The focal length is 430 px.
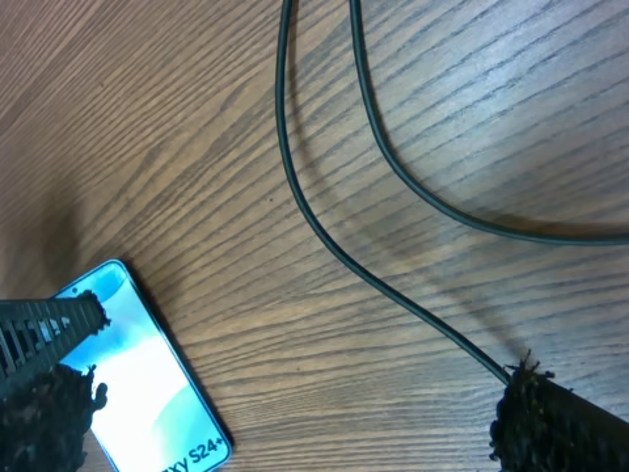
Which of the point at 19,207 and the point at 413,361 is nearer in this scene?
the point at 413,361

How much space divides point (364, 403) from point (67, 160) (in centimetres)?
26.7

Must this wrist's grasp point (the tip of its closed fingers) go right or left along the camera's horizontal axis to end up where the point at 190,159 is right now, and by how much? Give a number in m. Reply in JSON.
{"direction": "left", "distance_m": 0.072}

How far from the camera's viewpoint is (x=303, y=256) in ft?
0.78

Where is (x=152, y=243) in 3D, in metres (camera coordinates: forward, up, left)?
(0.286, -0.005, 0.110)

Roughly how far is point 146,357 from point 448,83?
0.854 feet

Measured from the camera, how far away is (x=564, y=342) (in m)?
0.19

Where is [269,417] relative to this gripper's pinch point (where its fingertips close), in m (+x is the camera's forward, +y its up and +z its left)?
(0.180, -0.084, 0.026)

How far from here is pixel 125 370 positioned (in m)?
0.31

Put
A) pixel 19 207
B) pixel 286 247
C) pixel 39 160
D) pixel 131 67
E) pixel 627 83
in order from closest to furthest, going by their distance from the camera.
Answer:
1. pixel 627 83
2. pixel 286 247
3. pixel 131 67
4. pixel 39 160
5. pixel 19 207

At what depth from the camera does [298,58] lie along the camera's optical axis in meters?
0.21

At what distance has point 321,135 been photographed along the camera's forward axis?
0.716 ft

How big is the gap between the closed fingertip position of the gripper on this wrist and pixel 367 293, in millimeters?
135

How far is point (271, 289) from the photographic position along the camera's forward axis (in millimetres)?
252

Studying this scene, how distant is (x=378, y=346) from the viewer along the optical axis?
23.1 cm

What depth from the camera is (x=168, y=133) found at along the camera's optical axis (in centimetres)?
26.0

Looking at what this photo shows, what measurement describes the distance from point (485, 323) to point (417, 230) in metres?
0.05

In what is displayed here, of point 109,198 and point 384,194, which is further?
point 109,198

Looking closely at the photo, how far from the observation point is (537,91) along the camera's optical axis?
0.17 meters

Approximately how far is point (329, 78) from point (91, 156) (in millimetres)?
187

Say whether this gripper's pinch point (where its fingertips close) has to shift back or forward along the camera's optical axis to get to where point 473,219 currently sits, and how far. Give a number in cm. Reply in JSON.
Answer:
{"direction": "forward", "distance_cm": 9.9}

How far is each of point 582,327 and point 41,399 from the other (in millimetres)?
200

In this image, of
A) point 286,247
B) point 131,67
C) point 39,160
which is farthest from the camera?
point 39,160

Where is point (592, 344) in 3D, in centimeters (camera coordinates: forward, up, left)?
(18.7, -4.7, -12.1)

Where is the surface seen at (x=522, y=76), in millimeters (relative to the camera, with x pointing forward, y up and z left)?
(176, 65, -85)

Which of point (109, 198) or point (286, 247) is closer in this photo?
point (286, 247)

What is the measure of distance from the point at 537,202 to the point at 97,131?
0.890 feet
